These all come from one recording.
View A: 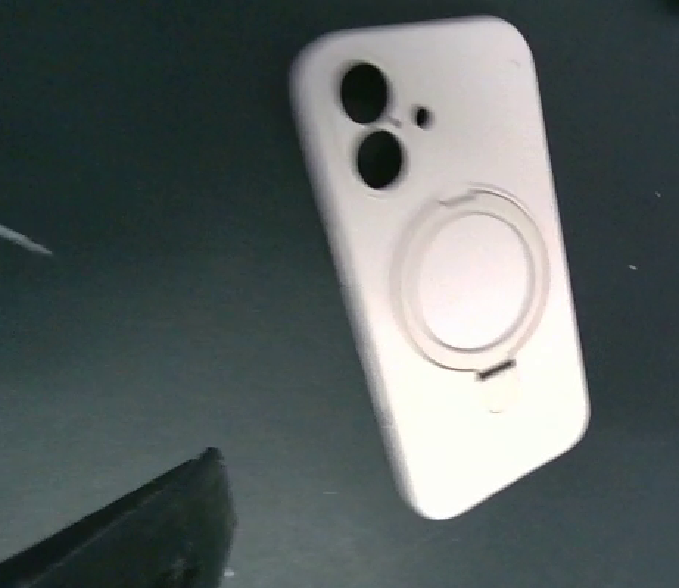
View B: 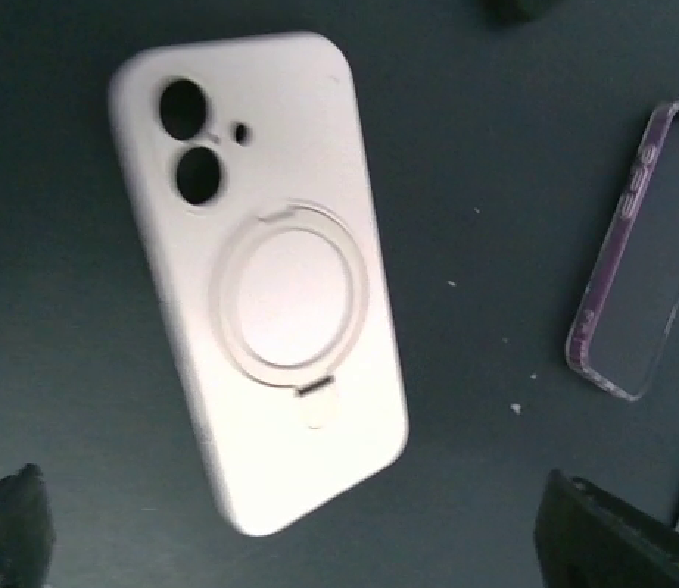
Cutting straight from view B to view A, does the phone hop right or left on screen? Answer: right
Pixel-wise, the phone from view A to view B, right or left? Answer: left
